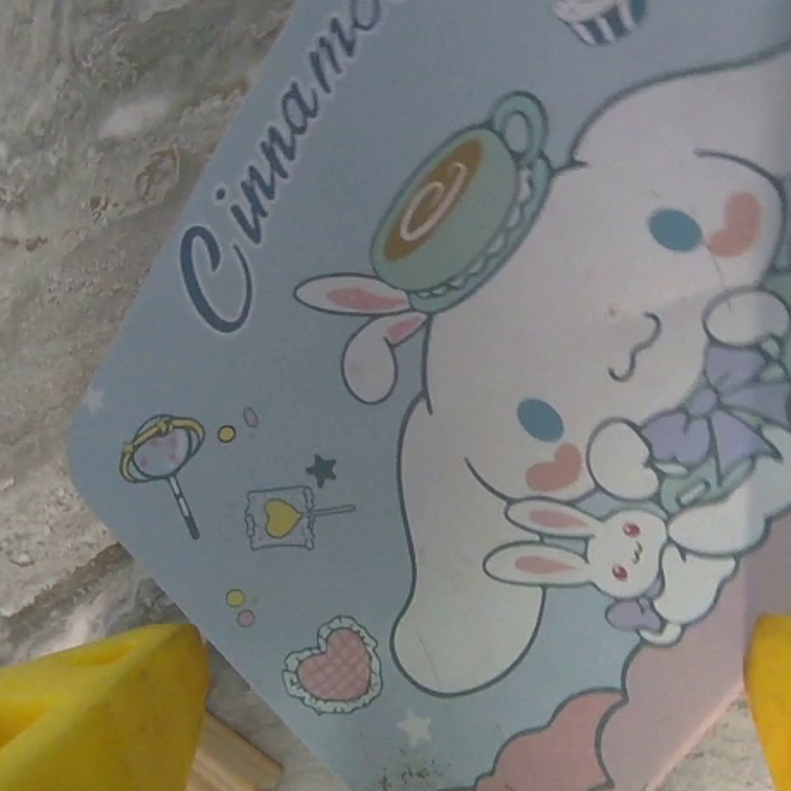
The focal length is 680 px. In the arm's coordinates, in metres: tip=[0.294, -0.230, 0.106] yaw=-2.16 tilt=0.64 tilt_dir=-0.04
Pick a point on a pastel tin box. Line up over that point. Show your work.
Pastel tin box: pixel (555, 321)
Spot straight below the gripper: (501, 637)
Error right in the picture ≈ 0.011 m
Error up in the picture ≈ 0.047 m
Picture right, in the arm's axes = (cos(yaw), sin(yaw)) = (cos(-2.16), sin(-2.16)) = (-0.556, -0.831)
Picture up, in the arm's axes = (-sin(yaw), cos(yaw)) = (0.831, -0.556)
Move = error right * picture right + error up * picture up = 0.011 * (-0.556, -0.831) + 0.047 * (0.831, -0.556) = (0.033, -0.035) m
Goal = tip + move = (0.294, -0.230) + (0.033, -0.035) = (0.327, -0.265) m
Length of the move = sqrt(0.033^2 + (-0.035)^2) = 0.048 m
Lined up already (within 0.02 m)? 0.048 >= 0.02, so no
